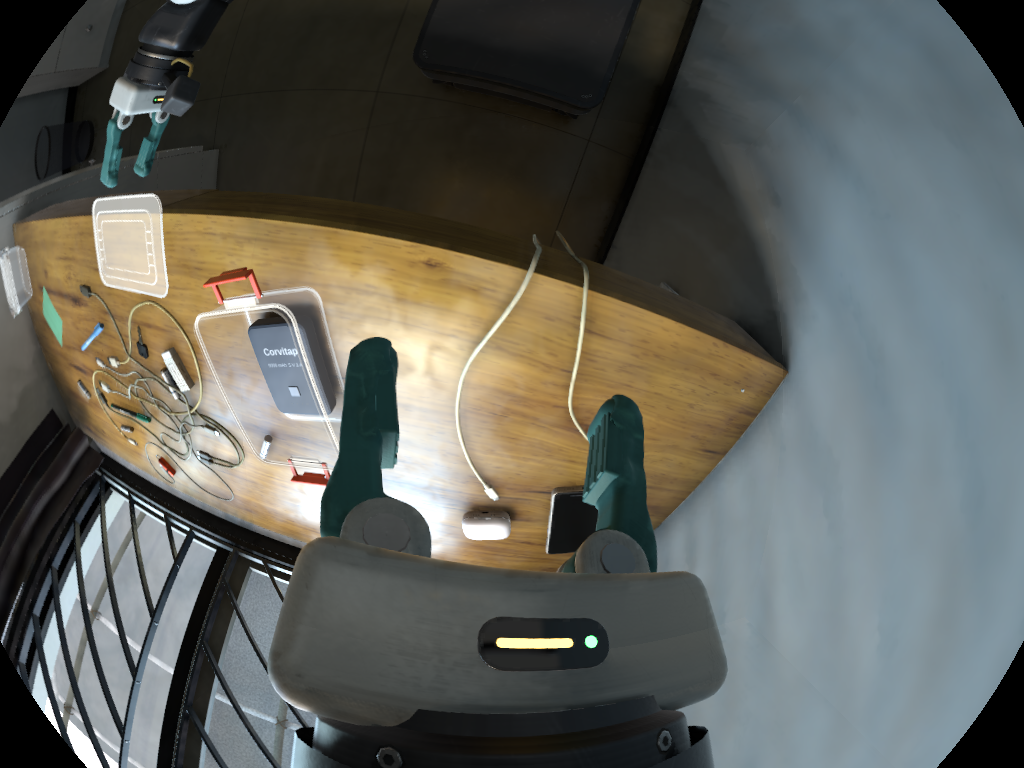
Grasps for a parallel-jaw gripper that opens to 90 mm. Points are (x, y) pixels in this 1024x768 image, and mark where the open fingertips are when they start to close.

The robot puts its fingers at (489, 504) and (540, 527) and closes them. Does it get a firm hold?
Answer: No

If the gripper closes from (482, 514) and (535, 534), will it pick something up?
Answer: No

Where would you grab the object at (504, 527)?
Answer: [[456, 507], [513, 530]]

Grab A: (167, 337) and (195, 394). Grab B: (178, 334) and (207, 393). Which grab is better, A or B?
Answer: A

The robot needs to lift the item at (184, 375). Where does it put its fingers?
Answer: [[163, 342], [194, 393]]

